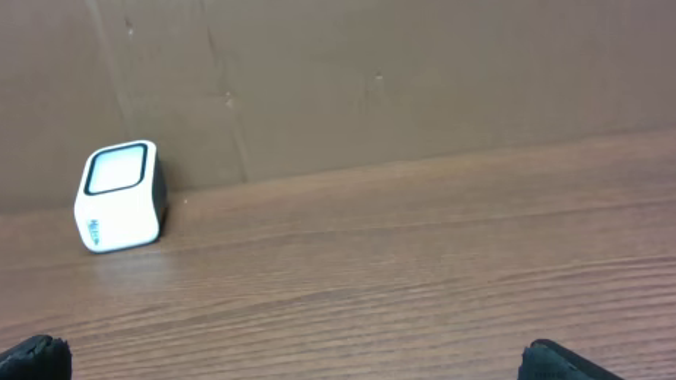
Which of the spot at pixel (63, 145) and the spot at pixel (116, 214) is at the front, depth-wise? spot at pixel (116, 214)
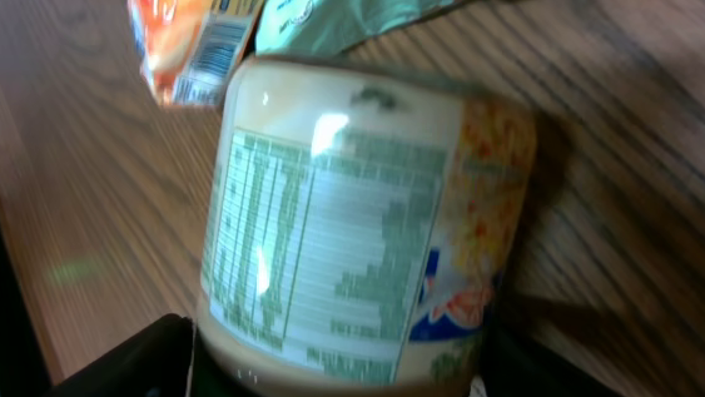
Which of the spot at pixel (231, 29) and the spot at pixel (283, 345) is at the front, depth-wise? spot at pixel (283, 345)
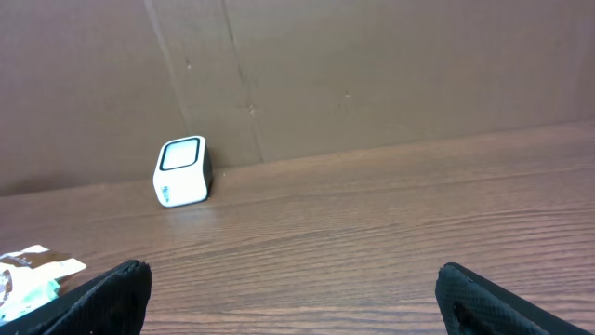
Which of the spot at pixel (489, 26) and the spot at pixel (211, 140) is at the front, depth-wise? spot at pixel (489, 26)
